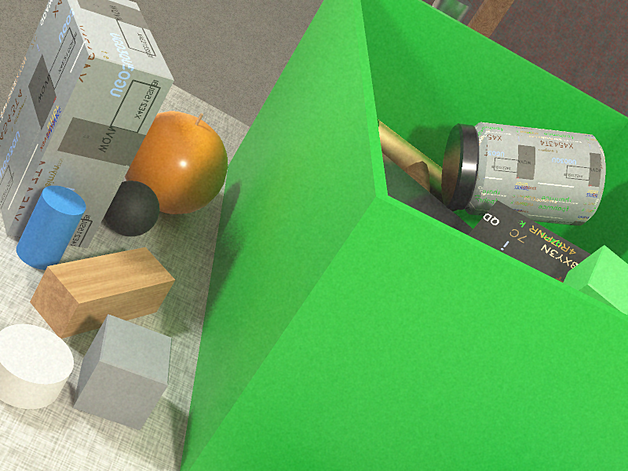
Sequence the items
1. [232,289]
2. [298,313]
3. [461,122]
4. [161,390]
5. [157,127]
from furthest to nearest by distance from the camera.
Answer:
1. [461,122]
2. [157,127]
3. [232,289]
4. [161,390]
5. [298,313]

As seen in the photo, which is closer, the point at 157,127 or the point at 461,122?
the point at 157,127

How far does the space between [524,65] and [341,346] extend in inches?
16.86

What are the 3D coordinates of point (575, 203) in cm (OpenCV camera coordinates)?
(20.4, -2.5, 74.3)

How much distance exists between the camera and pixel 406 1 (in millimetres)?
800

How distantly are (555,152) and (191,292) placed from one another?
299 mm

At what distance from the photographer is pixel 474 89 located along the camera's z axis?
2.761ft

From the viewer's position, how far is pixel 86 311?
23.33 inches

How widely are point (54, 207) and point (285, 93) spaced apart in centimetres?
24.1

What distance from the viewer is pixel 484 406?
51.6 cm

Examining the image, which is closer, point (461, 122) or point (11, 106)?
point (11, 106)

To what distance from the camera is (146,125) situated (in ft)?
2.058

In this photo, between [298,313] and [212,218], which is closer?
[298,313]

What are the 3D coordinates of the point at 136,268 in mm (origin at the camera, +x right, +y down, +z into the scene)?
(-118, 22, 637)

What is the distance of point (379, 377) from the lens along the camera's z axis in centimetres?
50.5

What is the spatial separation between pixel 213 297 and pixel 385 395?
0.211m

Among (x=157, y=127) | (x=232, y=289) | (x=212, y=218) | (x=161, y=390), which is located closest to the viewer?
(x=161, y=390)

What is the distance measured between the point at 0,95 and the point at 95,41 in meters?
2.078

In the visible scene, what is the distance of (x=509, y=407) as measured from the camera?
0.516 meters

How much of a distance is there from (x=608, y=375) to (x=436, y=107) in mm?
396

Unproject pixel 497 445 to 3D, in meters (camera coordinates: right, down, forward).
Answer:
(0.102, 0.117, 0.531)

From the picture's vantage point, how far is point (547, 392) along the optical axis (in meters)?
0.511

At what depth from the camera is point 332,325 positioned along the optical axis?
48.7 cm
